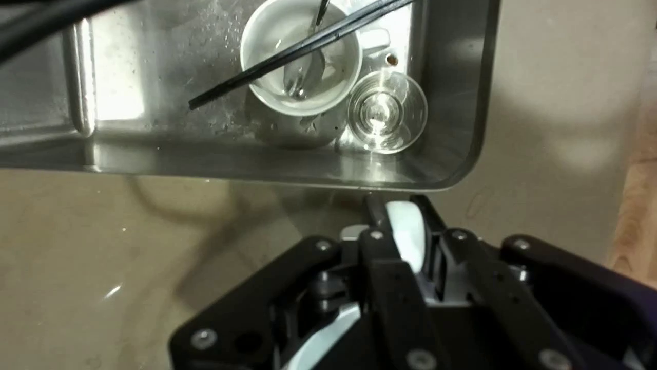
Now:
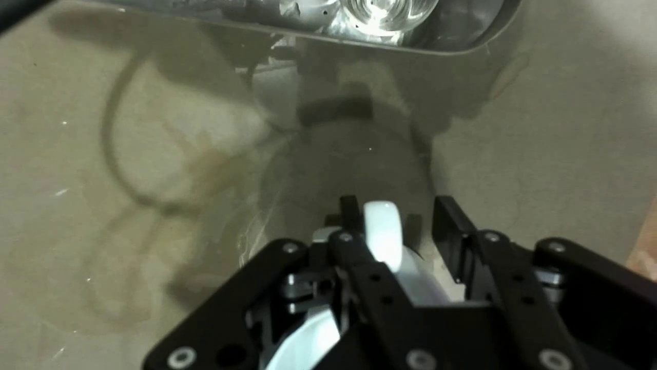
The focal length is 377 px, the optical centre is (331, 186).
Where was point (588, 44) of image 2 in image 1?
[533, 176]
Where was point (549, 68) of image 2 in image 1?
[508, 193]
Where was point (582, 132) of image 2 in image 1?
[540, 235]
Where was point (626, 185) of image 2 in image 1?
hidden
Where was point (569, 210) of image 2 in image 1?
hidden
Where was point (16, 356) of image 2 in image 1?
out of view
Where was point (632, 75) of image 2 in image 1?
[569, 194]
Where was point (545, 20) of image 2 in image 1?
[499, 162]
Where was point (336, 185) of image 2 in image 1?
hidden
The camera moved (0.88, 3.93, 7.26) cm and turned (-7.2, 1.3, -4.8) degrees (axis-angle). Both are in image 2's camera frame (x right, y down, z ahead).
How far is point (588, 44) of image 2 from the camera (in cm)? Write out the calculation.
Match in image 1: (533, 176)
Lens distortion: small
Without the rotation = (533, 176) rotated by (7.2, -1.3, 4.8) degrees = (526, 145)
Disparity in y = 145 - 44 = 101 px
Pixels from centre = 145 - 186 = -41 px
Depth = (focal length * move down - pixels from centre * move ahead) / disparity = (377 * 3.93 - (-41) * 7.26) / 101 = (1481.61 - (-297.66)) / 101 = 1779.27 / 101 = 17.6 cm
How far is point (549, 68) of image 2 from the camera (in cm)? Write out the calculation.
Match in image 1: (508, 193)
Lens distortion: small
Without the rotation = (508, 193) rotated by (7.2, -1.3, 4.8) degrees = (499, 160)
Disparity in y = 160 - 68 = 92 px
Pixels from centre = 160 - 186 = -26 px
Depth = (focal length * move down - pixels from centre * move ahead) / disparity = (377 * 3.93 - (-26) * 7.26) / 92 = (1481.61 - (-188.76)) / 92 = 1670.37 / 92 = 18.2 cm
